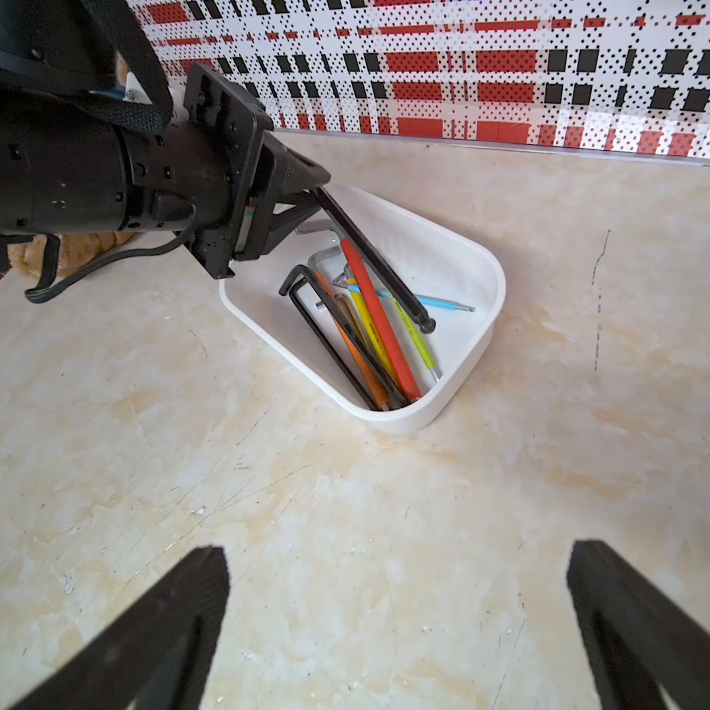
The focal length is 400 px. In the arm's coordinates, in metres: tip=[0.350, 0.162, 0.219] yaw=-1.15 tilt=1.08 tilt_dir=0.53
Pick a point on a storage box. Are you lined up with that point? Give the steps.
Storage box: pixel (412, 421)
Spot straight below the gripper: (454, 623)
Error right in the image ≈ -0.020 m
Error up in the image ≈ 0.122 m
Image right, in the arm's axes = (cos(yaw), sin(yaw)) = (cos(-1.15), sin(-1.15)) = (0.408, -0.913)
Image up, in the arm's axes = (-sin(yaw), cos(yaw)) = (0.913, 0.408)
Move = error right * image right + error up * image up = -0.020 * (0.408, -0.913) + 0.122 * (0.913, 0.408) = (0.103, 0.068) m
New position = tip + move = (0.350, 0.162) + (0.103, 0.068) = (0.453, 0.230) m
Distance to move = sqrt(0.103^2 + 0.068^2) = 0.123 m
Lined up (within 0.02 m)? 0.123 >= 0.02, so no
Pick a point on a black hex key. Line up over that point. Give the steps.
Black hex key: pixel (378, 260)
Spot straight below the gripper: (454, 623)
Error right in the image ≈ -0.034 m
Error up in the image ≈ 0.220 m
Image right, in the arm's axes = (cos(yaw), sin(yaw)) = (cos(-1.15), sin(-1.15)) = (0.408, -0.913)
Image up, in the arm's axes = (-sin(yaw), cos(yaw)) = (0.913, 0.408)
Move = error right * image right + error up * image up = -0.034 * (0.408, -0.913) + 0.220 * (0.913, 0.408) = (0.187, 0.121) m
New position = tip + move = (0.350, 0.162) + (0.187, 0.121) = (0.537, 0.283) m
Distance to move = sqrt(0.187^2 + 0.121^2) = 0.223 m
Lined up before the move (within 0.02 m)? 0.223 >= 0.02, so no
